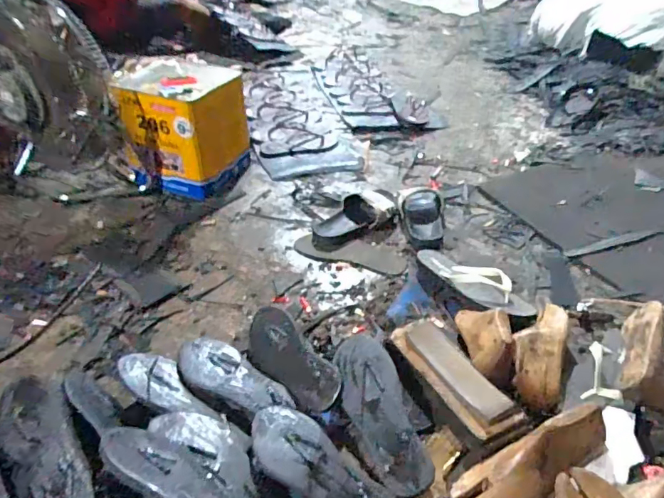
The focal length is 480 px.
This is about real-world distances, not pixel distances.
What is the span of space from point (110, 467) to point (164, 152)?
0.782m

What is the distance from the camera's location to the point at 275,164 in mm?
1346

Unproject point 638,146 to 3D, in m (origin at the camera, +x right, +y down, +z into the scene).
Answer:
(0.936, -0.314, 1.450)

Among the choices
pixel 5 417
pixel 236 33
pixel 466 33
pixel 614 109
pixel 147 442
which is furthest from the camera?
pixel 466 33

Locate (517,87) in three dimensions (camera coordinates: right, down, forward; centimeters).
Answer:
(74.2, -64.4, 191.6)

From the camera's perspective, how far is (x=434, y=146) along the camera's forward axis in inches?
58.36

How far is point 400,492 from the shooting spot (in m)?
0.611

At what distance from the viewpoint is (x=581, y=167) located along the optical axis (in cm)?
131.7

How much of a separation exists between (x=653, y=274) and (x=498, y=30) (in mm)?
1993

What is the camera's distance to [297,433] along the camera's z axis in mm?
650

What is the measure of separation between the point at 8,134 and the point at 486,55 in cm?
187.3

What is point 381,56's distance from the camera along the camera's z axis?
6.912 feet

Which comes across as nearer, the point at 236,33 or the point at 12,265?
the point at 12,265

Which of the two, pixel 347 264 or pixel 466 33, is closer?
pixel 347 264

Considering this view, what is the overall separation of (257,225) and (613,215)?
85.3 cm

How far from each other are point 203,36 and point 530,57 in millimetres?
1417

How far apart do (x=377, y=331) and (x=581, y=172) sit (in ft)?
2.666

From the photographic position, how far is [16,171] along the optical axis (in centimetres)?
124.6

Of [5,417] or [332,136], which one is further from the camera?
[332,136]

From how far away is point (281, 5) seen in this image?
8.632 feet

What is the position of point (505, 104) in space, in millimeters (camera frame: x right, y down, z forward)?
(646, -534, 1784)

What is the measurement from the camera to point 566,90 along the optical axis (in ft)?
6.069

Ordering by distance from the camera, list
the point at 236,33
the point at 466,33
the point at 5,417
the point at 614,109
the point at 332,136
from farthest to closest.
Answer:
the point at 466,33 > the point at 236,33 > the point at 614,109 > the point at 332,136 > the point at 5,417
